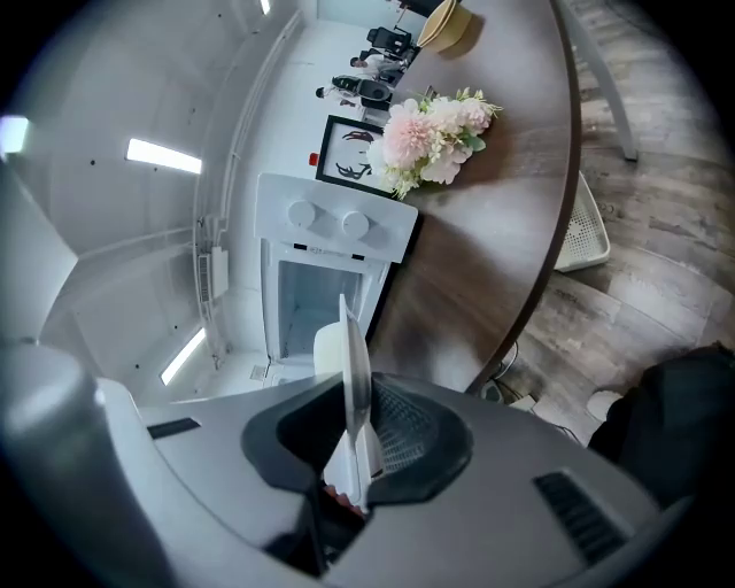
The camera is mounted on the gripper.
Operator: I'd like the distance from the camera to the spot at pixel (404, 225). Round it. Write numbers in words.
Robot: Twenty-six centimetres
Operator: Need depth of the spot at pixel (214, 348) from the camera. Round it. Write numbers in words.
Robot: Three hundred four centimetres
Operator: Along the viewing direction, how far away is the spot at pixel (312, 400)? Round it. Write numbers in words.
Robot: Seven centimetres
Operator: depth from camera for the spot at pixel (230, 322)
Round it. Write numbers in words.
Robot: Three hundred sixty-eight centimetres
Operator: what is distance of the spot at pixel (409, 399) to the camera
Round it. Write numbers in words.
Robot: Seven centimetres
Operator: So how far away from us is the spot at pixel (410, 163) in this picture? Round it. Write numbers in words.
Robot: Twenty centimetres
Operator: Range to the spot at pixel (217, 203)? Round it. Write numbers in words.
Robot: Two hundred forty centimetres
